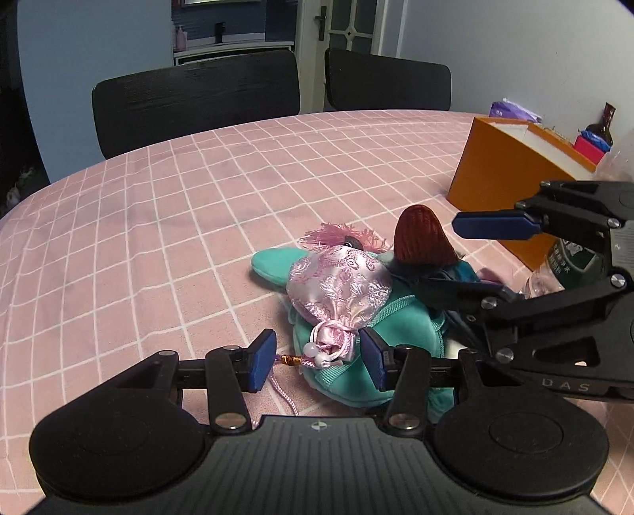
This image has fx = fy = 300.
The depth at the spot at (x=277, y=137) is forty-four centimetres.
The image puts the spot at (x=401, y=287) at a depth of nineteen centimetres.
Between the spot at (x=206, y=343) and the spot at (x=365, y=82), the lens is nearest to the spot at (x=206, y=343).
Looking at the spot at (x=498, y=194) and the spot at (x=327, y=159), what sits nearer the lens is the spot at (x=498, y=194).
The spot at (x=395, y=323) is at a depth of eighteen centimetres.
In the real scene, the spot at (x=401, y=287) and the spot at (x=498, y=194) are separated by twenty centimetres, point to point.
